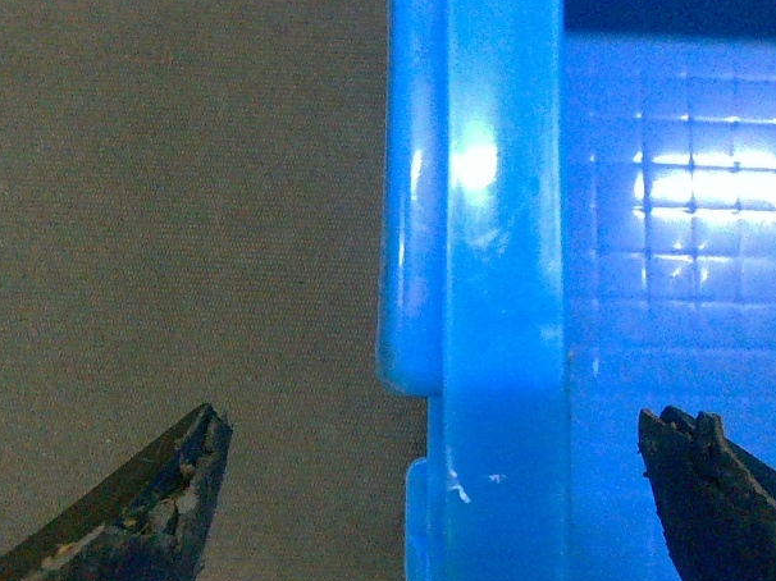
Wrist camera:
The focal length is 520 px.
Is the gripper pointing at the blue crate tightly enough, meaning within 5 cm? -> No
How much further along its pointing direction must the tool tip go to reach the level of the blue crate, in centimeters? A rough figure will do. Digits only. -> 13
